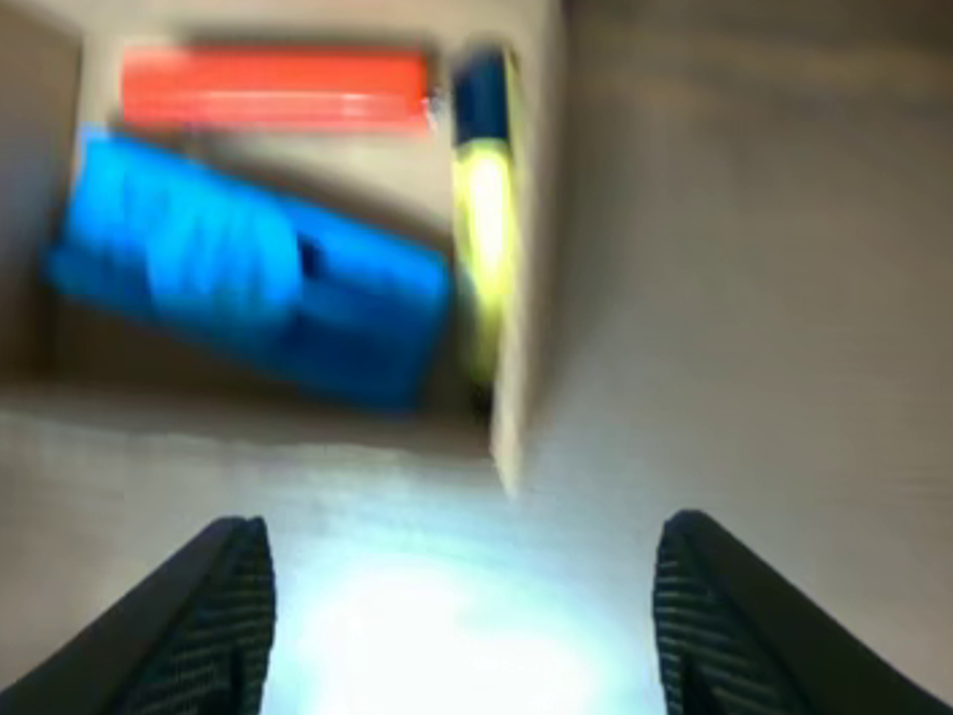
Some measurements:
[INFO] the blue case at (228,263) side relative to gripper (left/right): left
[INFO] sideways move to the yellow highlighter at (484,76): right 6 millimetres
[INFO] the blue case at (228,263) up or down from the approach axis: down
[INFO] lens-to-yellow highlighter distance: 290 millimetres
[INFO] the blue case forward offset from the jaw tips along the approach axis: 193 millimetres
